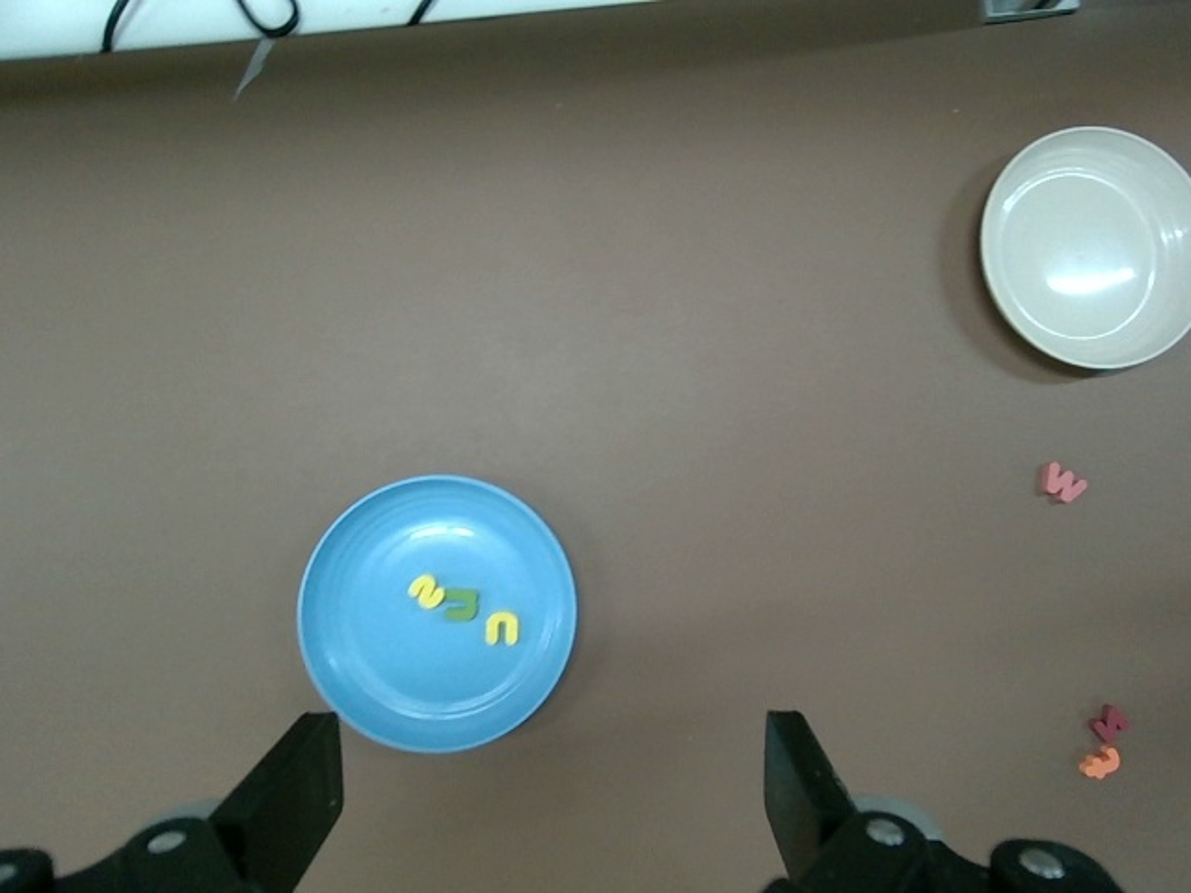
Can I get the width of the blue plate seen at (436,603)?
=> 198 millimetres.
